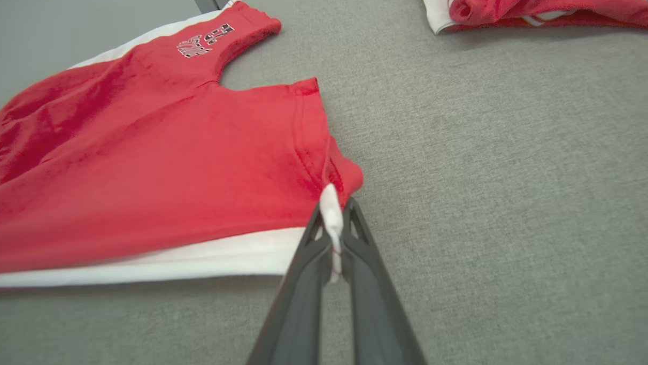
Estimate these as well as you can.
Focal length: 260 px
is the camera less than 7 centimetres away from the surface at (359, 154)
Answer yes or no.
no
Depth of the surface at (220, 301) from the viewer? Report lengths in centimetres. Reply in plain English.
Seen from the camera, the surface at (220, 301) lies at a depth of 14.7 centimetres.
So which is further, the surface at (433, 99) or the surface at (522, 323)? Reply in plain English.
Of the surface at (433, 99) and the surface at (522, 323), the one farther from the camera is the surface at (433, 99).
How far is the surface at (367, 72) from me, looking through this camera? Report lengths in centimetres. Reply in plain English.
The surface at (367, 72) lies at roughly 21.2 centimetres from the camera.
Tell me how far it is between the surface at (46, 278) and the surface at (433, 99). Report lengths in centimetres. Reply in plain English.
The 3D distance between the surface at (46, 278) and the surface at (433, 99) comes to 28.9 centimetres.
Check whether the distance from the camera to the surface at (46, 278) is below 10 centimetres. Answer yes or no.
no
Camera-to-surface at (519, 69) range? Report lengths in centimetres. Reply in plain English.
In this image, the depth of the surface at (519, 69) is roughly 18.8 centimetres.
